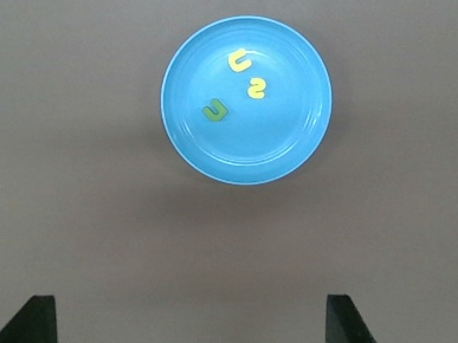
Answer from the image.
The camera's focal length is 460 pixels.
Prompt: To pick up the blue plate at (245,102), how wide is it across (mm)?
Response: about 195 millimeters

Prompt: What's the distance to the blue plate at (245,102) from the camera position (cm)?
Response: about 54.6 centimeters

